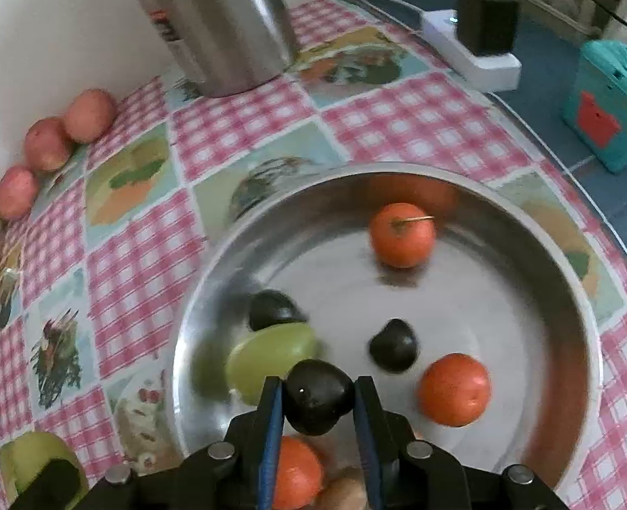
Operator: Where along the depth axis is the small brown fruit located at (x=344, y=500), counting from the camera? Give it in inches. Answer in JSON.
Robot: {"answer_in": 5.2}
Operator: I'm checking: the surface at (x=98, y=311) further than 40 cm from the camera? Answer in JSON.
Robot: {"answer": false}
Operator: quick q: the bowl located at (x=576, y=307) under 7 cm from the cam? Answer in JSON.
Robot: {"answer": false}
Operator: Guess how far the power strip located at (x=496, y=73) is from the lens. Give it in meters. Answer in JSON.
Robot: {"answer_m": 0.225}
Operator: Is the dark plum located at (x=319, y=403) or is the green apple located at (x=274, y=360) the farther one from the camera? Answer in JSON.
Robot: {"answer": "green apple"}
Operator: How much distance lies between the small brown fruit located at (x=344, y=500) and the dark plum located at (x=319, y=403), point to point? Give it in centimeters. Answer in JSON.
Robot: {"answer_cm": 7.4}
